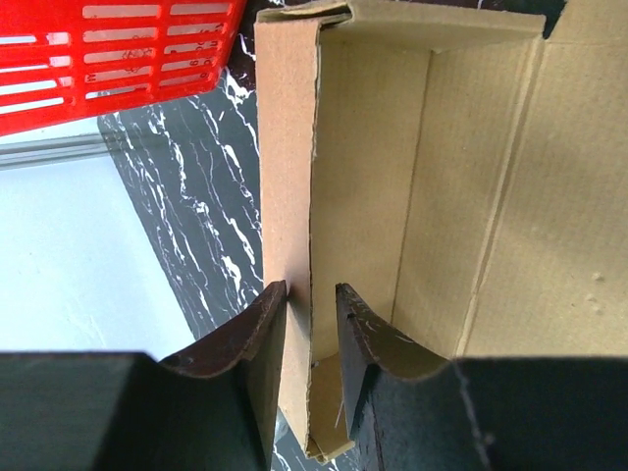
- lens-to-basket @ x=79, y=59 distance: 22.2 centimeters
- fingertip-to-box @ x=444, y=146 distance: 9.9 centimeters
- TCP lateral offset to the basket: left: 13.7 centimeters
